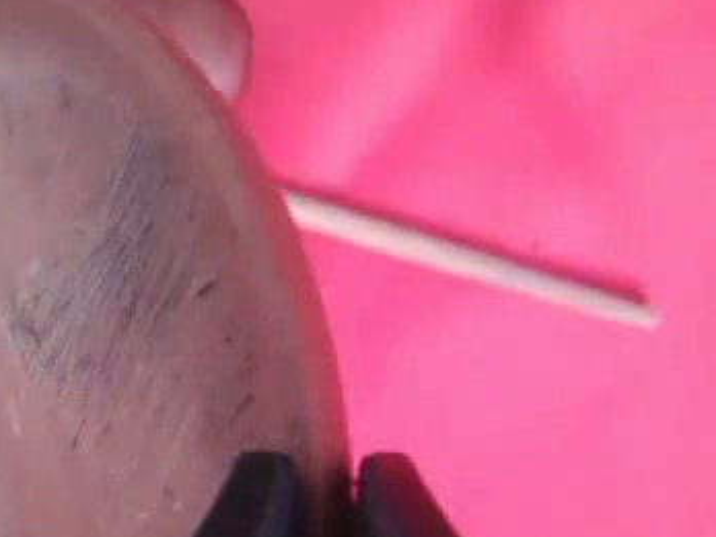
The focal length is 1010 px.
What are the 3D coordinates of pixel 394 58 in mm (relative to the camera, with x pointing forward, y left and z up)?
(221, -8, 46)

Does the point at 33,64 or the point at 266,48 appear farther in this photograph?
the point at 266,48

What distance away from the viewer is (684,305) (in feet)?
0.682

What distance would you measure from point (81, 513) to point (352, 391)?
3.73 inches

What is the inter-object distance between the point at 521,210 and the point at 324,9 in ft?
0.206

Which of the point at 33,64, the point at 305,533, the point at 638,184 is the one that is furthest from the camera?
the point at 638,184

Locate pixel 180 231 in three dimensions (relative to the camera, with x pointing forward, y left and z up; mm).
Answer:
(122, 22, 4)

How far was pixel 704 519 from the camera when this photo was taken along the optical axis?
8.31 inches

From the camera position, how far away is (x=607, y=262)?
21.2 centimetres

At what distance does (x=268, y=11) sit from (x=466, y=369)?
3.62 inches

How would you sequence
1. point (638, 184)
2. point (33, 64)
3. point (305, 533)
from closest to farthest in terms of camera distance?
point (305, 533) → point (33, 64) → point (638, 184)

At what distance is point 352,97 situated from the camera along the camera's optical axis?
0.225m

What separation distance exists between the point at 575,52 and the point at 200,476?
12.6 cm

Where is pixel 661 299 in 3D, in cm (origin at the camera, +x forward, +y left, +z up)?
(20.9, -6.1, -0.6)

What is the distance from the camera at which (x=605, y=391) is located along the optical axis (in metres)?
0.214

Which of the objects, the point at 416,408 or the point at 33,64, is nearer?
the point at 33,64

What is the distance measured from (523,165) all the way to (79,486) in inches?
4.54

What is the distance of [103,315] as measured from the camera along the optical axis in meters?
0.136

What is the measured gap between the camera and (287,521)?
0.099 meters

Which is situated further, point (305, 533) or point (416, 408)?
point (416, 408)

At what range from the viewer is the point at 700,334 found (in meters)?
0.208

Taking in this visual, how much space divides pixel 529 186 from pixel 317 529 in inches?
4.93

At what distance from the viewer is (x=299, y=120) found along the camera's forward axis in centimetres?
23.0
